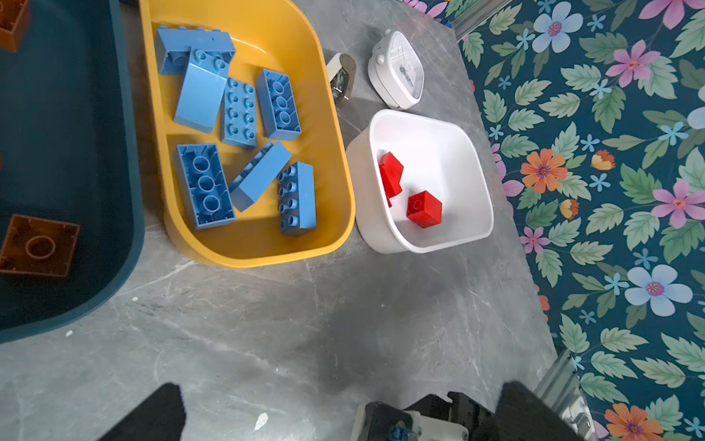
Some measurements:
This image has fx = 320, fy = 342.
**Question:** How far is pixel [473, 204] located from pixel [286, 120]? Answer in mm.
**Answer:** 324 mm

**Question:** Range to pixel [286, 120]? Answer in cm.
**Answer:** 33.9 cm

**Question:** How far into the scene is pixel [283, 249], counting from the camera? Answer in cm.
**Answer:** 31.8 cm

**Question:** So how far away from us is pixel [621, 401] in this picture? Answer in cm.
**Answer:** 65.0 cm

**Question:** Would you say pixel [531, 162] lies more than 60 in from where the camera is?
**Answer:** no

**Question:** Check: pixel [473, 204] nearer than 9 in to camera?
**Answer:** no

